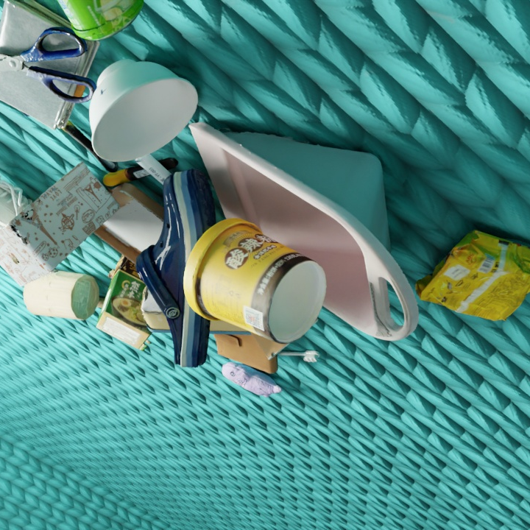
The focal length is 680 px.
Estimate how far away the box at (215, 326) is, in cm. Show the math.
Edges: (144, 289), (250, 334)
True span across the line of sight ≈ 15.8 cm
Apparent span = √((250 - 144)² + (334 - 289)²) = 115 px
Distance from the camera = focal length · true span / apparent span = 680 · 15.8 / 115 = 93.4 cm
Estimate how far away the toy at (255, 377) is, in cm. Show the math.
Edges: (222, 367), (279, 392)
True span across the line of sight ≈ 11.2 cm
Apparent span = √((279 - 222)² + (392 - 367)²) = 62 px
Distance from the camera = focal length · true span / apparent span = 680 · 11.2 / 62 = 122.8 cm
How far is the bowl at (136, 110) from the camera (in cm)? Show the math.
Edges: (88, 107), (197, 107)
True span across the line of sight ≈ 11.0 cm
Apparent span = 197 - 88 = 109 px
Distance from the camera = focal length · true span / apparent span = 680 · 11.0 / 109 = 68.6 cm
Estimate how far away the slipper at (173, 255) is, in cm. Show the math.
Edges: (190, 169), (181, 367)
True span across the line of sight ≈ 23.7 cm
Apparent span = √((190 - 181)² + (367 - 169)²) = 198 px
Distance from the camera = focal length · true span / apparent span = 680 · 23.7 / 198 = 81.4 cm
